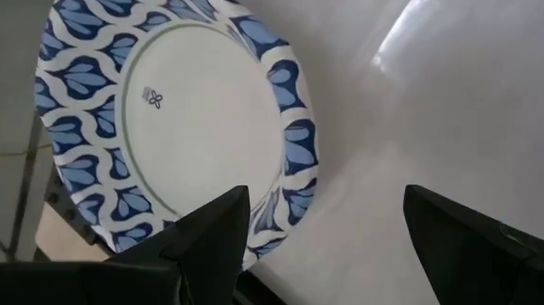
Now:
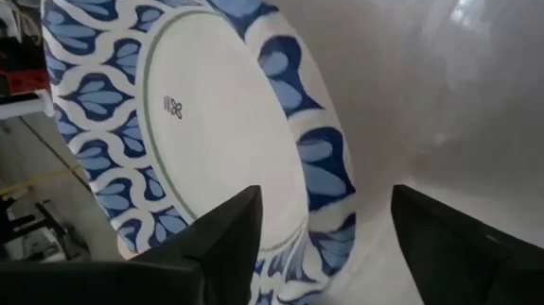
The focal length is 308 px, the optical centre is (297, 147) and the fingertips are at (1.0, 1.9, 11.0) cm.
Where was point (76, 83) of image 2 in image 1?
[66, 62]
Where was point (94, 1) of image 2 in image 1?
[115, 0]
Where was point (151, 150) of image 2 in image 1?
[122, 133]
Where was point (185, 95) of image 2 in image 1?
[169, 90]
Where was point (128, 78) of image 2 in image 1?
[115, 66]
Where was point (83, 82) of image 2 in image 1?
[74, 63]
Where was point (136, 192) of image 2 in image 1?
[102, 169]
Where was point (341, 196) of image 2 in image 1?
[309, 165]
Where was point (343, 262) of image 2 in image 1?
[303, 212]
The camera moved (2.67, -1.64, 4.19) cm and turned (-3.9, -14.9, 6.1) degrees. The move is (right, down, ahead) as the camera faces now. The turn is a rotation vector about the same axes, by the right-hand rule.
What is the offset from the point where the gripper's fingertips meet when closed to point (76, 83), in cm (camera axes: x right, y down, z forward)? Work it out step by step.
Match in image 1: (66, 62)
Lens distortion: small
With the camera's turn undone = (66, 62) rotated by (3.9, 14.9, -6.1) degrees = (163, 71)
Parallax in x = 163 - 76 = 87 px
Pixels from centre = 163 - 297 = -134 px
Depth = (focal length * move right - pixels from centre * move ahead) / parallax = (308 * 2.67 - (-134) * 4.19) / 87 = (822.36 - (-561.46)) / 87 = 1383.82 / 87 = 15.9 cm
Right of the camera: about -11.6 cm
Down from the camera: about -3.4 cm
Offset = (right, down, depth) - fingertips = (-11.6, -3.4, 15.9) - (1.0, 1.9, 11.0) = (-12.6, -5.3, 4.9) cm
Between the fingers? no
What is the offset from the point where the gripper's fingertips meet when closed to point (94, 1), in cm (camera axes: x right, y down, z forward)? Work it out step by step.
Match in image 1: (115, 0)
Lens distortion: small
With the camera's turn undone = (115, 0) rotated by (3.9, 14.9, -6.1) degrees = (193, 7)
Parallax in x = 193 - 94 = 99 px
Pixels from centre = 193 - 297 = -104 px
Depth = (focal length * move right - pixels from centre * move ahead) / parallax = (308 * 2.67 - (-104) * 4.19) / 99 = (822.36 - (-435.76)) / 99 = 1258.12 / 99 = 12.7 cm
Right of the camera: about -8.5 cm
Down from the camera: about -6.1 cm
Offset = (right, down, depth) - fingertips = (-8.5, -6.1, 12.7) - (1.0, 1.9, 11.0) = (-9.5, -8.0, 1.7) cm
Between the fingers? no
